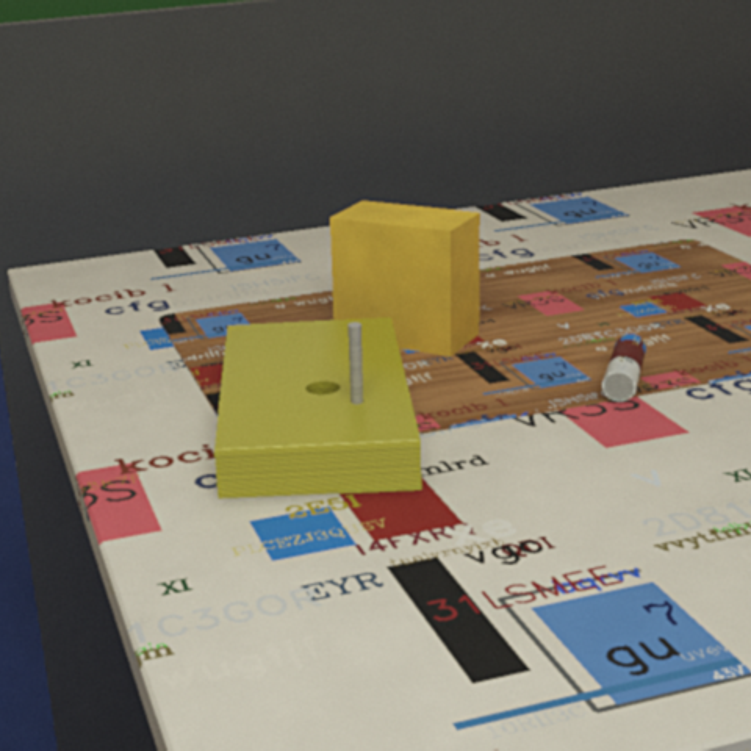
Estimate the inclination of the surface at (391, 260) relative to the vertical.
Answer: 0 degrees
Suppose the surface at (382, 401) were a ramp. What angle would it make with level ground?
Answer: 0 degrees
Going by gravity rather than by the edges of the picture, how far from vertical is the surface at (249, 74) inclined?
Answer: 0 degrees
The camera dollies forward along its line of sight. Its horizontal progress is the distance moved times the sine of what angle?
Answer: 67 degrees
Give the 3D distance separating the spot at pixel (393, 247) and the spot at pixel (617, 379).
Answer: 185 millimetres
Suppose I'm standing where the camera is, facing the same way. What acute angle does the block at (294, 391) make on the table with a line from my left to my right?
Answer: 86 degrees
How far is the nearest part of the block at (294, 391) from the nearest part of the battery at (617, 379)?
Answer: 128 millimetres
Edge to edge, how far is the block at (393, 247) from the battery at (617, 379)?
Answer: 105 millimetres
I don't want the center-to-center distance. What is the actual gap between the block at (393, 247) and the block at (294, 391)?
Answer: 20 millimetres
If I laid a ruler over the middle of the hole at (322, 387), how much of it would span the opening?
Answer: 22 millimetres
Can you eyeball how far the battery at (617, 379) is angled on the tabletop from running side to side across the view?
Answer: 74 degrees
